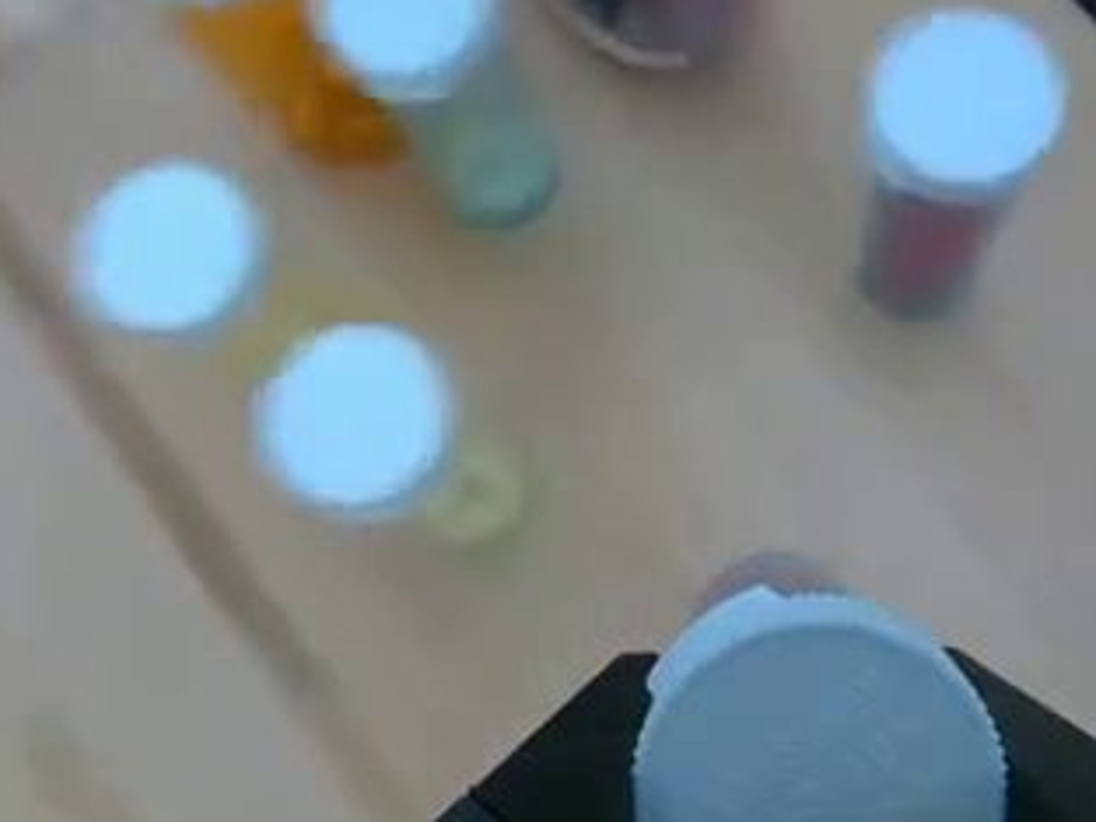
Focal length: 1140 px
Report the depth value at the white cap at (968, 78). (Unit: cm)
15 cm.
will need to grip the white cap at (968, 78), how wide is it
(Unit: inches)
1 in.
